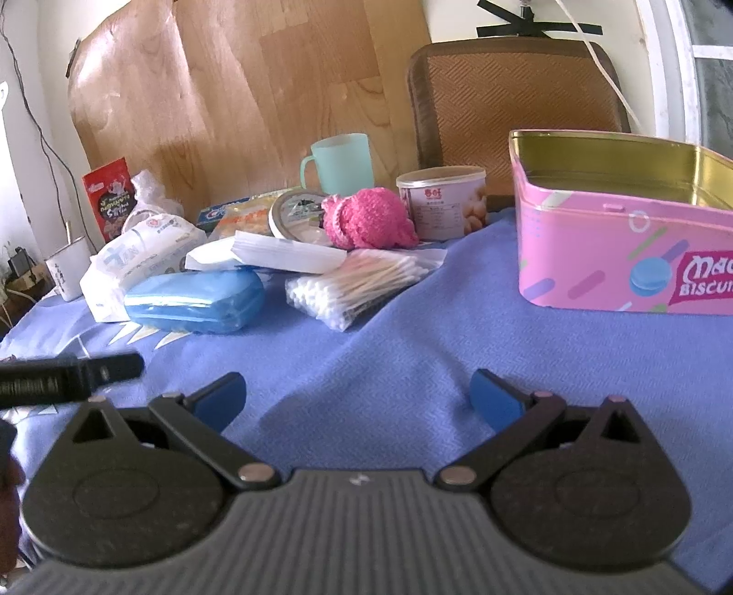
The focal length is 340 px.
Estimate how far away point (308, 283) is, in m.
0.220
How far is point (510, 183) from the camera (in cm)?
45.8
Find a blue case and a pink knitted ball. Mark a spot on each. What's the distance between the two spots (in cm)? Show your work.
Blue case: pixel (194, 300), depth: about 22.1 cm
Pink knitted ball: pixel (368, 218), depth: about 25.3 cm
Gap in the image plane: about 13.7 cm
Depth gap = 25.3 - 22.1 = 3.2 cm
Straight-line distance = sqrt(gap in the image plane^2 + depth gap^2) = sqrt(13.7^2 + 3.2^2) = 14.1 cm
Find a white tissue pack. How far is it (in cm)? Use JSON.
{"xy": [142, 256], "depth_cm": 31.3}
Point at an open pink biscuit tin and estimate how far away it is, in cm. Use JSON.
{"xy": [627, 238], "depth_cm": 13.4}
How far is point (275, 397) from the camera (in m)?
0.166
